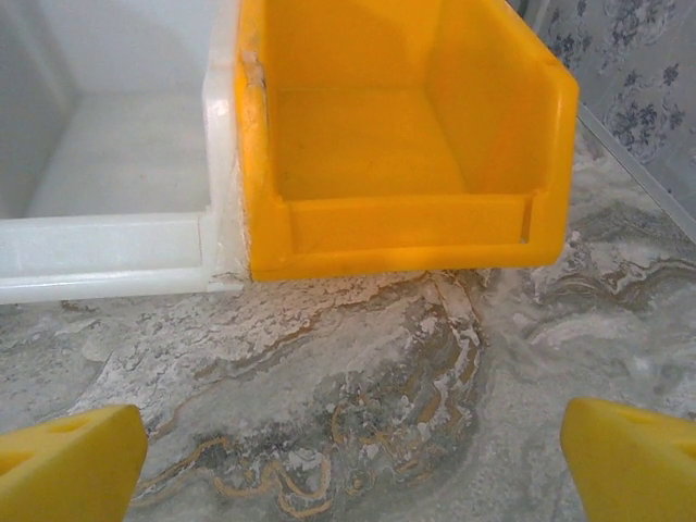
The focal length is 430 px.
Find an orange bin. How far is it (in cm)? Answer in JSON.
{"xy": [407, 125], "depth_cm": 25.8}
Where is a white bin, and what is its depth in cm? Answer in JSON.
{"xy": [120, 206], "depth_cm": 20.9}
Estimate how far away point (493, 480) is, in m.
0.142
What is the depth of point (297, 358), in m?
0.166
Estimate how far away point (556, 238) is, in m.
0.163
